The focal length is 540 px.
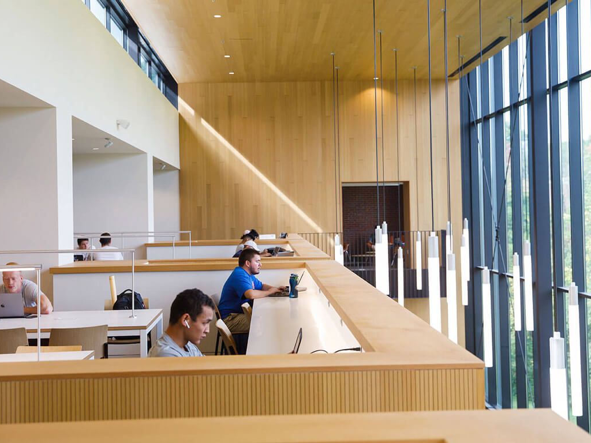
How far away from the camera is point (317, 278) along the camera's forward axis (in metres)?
3.37

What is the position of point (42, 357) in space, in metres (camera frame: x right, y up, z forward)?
(-1.32, -0.72, 2.84)

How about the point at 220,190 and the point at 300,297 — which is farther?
the point at 220,190

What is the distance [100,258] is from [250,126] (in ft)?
17.8

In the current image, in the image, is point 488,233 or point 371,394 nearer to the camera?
point 371,394

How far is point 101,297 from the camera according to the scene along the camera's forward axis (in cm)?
485

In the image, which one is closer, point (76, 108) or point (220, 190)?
point (76, 108)

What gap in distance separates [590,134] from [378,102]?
5322 millimetres

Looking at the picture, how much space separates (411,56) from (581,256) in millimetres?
4504

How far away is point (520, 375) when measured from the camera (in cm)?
805

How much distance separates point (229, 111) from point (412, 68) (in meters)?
3.86

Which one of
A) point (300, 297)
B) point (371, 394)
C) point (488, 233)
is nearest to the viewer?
point (371, 394)

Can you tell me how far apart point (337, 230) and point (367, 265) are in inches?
81.3

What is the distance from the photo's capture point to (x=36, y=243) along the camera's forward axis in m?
4.89

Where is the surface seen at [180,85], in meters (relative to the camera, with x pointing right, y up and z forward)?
(-2.42, 2.87, 11.39)

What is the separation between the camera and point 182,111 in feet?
37.4

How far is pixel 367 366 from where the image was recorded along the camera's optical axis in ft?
4.90

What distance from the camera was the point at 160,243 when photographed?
8.74 m

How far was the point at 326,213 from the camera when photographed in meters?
11.5

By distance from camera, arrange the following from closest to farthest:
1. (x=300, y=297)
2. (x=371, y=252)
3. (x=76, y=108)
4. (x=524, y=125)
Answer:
(x=300, y=297) < (x=76, y=108) < (x=524, y=125) < (x=371, y=252)

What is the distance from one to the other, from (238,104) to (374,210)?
434 cm

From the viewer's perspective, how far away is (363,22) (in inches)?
291

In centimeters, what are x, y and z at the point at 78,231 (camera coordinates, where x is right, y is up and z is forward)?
(-342, -15, 851)
